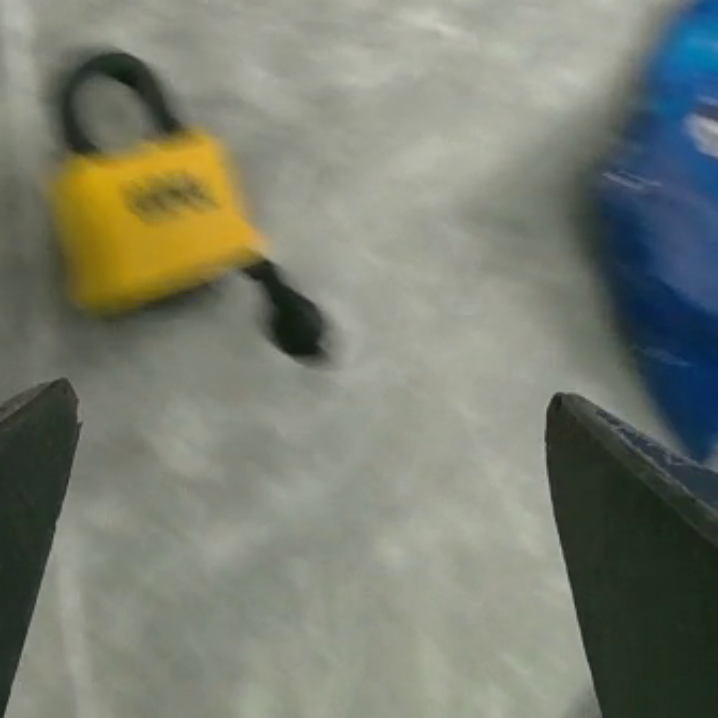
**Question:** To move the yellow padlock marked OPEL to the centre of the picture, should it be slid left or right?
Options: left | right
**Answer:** right

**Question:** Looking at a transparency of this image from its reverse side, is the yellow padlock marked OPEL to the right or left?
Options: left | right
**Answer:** right

